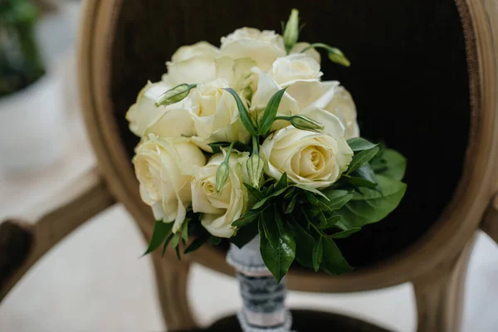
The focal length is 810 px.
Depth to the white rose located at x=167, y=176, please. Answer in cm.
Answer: 67.7
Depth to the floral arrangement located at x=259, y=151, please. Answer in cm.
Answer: 68.5
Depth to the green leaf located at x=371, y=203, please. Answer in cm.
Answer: 74.5
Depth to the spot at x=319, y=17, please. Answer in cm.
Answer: 84.9
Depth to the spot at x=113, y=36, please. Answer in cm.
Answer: 89.5
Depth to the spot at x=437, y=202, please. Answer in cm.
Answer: 86.5
